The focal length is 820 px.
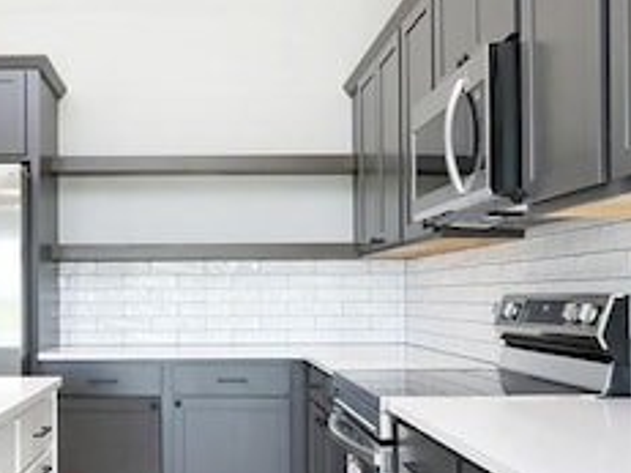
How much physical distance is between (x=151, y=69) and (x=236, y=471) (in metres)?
2.30

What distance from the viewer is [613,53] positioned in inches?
67.9

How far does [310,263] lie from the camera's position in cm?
458

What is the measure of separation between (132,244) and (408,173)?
1.67 metres

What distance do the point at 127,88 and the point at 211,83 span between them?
48cm

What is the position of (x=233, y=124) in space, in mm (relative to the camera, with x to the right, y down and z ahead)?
(-485, -624, 4700)

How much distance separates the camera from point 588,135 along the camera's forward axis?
1803mm

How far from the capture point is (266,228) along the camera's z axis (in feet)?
15.2

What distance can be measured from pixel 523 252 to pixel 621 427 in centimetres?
131

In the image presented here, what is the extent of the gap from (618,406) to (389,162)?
6.00ft

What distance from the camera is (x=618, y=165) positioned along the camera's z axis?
169cm

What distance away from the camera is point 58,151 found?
14.7 feet

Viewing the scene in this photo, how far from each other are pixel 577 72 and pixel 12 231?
275 centimetres

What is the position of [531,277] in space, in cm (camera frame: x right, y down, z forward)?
(71, 15, 284)

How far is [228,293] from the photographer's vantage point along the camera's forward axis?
14.7 feet

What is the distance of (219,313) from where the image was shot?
14.7 feet

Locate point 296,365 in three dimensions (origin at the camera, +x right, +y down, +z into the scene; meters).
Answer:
(-0.11, 0.64, 3.98)

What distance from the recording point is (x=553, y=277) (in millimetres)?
2661
